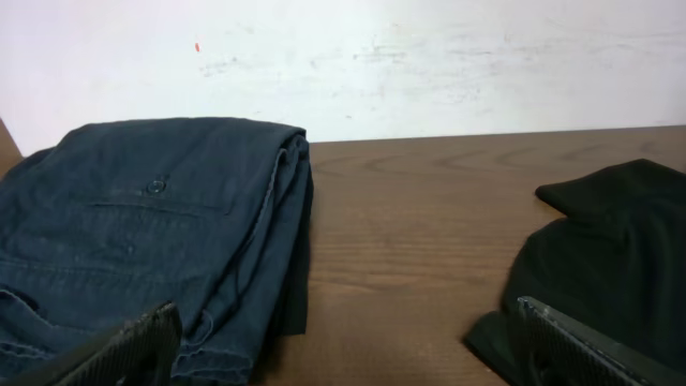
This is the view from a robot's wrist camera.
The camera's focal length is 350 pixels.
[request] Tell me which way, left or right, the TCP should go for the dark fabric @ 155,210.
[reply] left
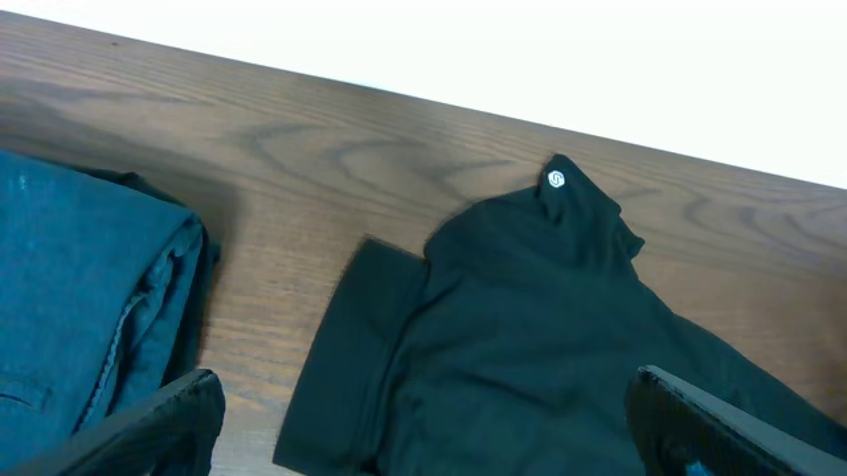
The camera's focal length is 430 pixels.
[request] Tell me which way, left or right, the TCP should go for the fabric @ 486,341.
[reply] right
